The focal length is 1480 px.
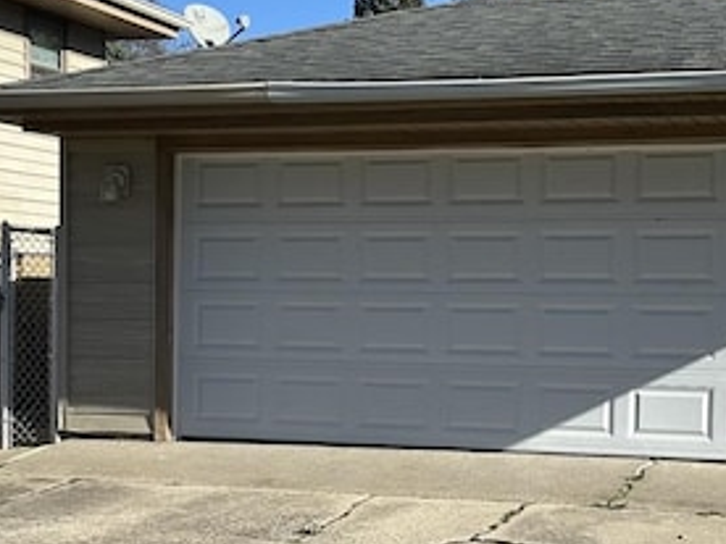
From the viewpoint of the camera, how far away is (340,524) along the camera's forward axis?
8.33 m

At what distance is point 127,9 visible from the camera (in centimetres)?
1768

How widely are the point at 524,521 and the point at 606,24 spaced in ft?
14.8

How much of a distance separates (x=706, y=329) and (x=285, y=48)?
3.85 metres

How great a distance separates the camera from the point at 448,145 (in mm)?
11160

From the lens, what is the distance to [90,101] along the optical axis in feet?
35.2

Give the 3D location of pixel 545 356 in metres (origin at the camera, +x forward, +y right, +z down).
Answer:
(11.00, 1.33, 0.62)

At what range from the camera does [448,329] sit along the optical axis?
11.2 metres

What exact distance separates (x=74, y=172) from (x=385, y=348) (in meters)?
2.88

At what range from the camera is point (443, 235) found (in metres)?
11.2

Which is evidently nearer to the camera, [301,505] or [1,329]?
[301,505]

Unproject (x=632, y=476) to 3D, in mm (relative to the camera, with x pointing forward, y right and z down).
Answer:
(10097, 1811, 1389)

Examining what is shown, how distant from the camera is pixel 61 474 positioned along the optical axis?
401 inches

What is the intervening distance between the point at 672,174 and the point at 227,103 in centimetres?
319

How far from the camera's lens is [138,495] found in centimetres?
932

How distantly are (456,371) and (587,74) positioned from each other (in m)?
2.53

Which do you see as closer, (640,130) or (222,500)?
(222,500)

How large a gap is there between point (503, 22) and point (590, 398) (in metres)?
3.13

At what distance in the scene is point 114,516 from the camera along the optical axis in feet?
28.0

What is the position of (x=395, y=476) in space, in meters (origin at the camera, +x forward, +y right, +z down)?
(10.00, 0.22, 1.39)

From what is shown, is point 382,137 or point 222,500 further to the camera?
point 382,137
